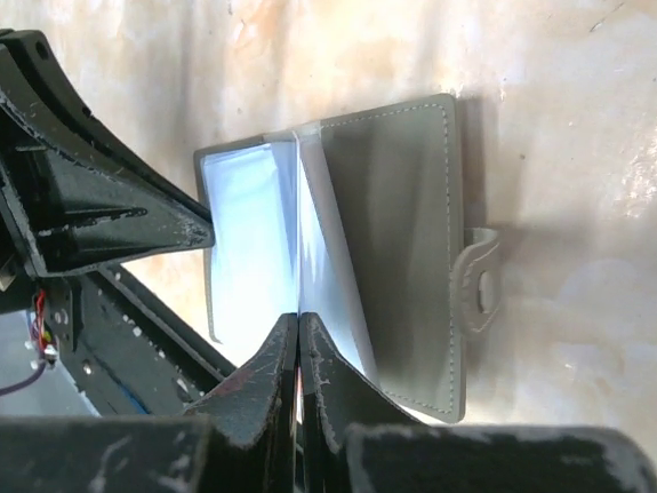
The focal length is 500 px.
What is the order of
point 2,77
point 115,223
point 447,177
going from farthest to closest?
point 115,223, point 2,77, point 447,177

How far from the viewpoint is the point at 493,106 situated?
5.97 inches

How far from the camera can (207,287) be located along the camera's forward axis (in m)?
0.266

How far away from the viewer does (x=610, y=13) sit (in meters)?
0.127

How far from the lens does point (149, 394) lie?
351 millimetres

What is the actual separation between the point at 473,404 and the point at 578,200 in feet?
0.253

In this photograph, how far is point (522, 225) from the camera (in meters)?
0.151

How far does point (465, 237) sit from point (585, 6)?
0.071 meters

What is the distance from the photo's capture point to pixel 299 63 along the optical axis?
203mm

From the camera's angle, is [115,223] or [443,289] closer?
[443,289]

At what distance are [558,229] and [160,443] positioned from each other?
13.7cm

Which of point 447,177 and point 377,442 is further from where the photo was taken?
point 447,177

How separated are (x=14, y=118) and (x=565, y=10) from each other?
0.196 m

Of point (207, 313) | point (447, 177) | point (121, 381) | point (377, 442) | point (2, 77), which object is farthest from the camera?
point (121, 381)

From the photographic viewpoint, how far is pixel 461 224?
0.155 metres

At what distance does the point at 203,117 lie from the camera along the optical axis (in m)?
0.255

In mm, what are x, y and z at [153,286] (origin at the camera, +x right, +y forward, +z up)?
(-116, 324, -27)

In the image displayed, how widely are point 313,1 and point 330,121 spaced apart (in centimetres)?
4.8

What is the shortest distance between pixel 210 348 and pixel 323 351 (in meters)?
0.201

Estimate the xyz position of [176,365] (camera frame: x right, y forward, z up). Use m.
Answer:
(-0.099, 0.318, -0.078)

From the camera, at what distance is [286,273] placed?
19.9 cm

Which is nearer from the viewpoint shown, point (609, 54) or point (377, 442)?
point (377, 442)

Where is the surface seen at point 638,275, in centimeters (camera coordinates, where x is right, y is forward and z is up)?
(8.1, 13.1, -0.8)
